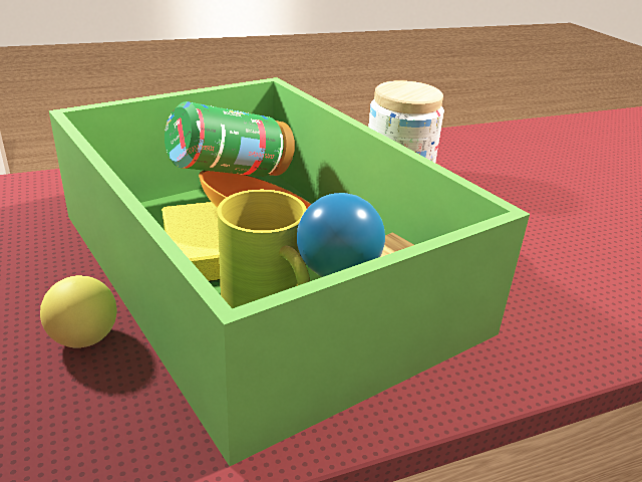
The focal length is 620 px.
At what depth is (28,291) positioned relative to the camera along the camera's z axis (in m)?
0.55

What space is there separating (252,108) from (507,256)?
37.0 cm

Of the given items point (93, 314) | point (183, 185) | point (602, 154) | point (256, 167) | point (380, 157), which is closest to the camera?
point (93, 314)

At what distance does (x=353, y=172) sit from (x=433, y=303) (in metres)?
0.22

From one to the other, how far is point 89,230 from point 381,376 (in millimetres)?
317

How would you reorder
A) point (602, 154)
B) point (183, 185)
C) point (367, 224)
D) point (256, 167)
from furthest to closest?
point (602, 154) → point (183, 185) → point (256, 167) → point (367, 224)

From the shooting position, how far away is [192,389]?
0.43m

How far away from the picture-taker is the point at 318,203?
0.45m

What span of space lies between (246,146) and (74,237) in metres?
0.20

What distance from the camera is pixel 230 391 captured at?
372 mm

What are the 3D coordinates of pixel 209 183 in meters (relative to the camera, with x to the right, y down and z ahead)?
(-0.113, -0.058, 0.622)

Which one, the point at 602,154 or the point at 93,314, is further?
the point at 602,154

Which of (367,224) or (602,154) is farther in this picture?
(602,154)

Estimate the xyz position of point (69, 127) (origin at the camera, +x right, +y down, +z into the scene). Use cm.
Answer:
(-23.4, -10.6, 57.3)

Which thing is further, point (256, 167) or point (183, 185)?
point (183, 185)

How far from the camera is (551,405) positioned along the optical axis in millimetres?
468

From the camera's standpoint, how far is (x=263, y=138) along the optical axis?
0.62 meters

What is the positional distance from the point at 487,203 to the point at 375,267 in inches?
5.64

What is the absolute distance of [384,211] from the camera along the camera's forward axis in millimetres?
609

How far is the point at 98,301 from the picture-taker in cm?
47.3

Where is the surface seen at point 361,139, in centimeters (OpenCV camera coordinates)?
(4.0, -10.1, 61.0)

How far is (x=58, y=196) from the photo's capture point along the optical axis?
70.7 cm

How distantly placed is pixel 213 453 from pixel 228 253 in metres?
0.15
